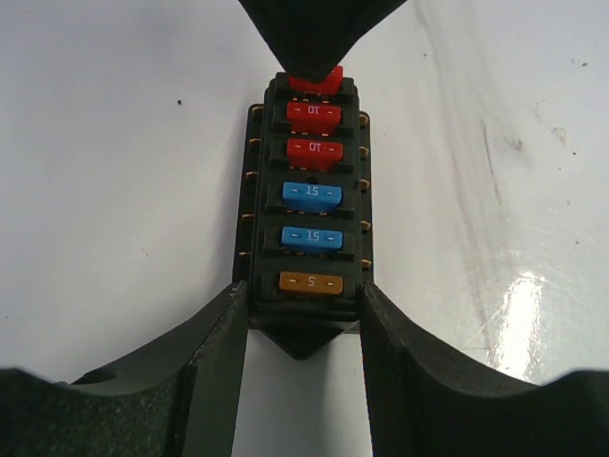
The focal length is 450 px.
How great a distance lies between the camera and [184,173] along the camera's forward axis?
183mm

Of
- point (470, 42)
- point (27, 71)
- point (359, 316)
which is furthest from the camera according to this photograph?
point (470, 42)

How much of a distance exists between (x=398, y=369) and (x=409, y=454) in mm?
15

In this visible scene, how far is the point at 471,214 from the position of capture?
0.613ft

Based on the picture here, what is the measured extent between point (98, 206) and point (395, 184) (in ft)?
0.396

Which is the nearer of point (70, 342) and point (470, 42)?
point (70, 342)

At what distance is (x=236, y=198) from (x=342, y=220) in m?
0.050

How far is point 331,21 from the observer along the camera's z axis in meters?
0.118

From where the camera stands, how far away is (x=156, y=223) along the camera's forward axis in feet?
0.569

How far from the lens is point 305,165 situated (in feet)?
0.512

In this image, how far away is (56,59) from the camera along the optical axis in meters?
0.198

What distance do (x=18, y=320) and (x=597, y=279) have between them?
0.223 meters

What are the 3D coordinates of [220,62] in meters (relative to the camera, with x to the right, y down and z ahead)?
(-0.039, -0.076, 0.205)

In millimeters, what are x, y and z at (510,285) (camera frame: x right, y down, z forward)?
(82, 23, 177)

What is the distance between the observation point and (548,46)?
0.226 m

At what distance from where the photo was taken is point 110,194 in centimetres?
17.7

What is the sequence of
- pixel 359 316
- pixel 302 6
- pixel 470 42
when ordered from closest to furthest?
pixel 302 6 < pixel 359 316 < pixel 470 42

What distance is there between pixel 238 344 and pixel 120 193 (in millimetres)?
90

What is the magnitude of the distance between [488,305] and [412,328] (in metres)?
0.085

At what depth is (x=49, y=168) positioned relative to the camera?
178 mm

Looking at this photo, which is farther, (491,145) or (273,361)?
(491,145)

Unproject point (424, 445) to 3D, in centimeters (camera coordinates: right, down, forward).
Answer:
(1.8, 3.2, 6.6)

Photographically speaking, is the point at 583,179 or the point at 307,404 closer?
the point at 307,404
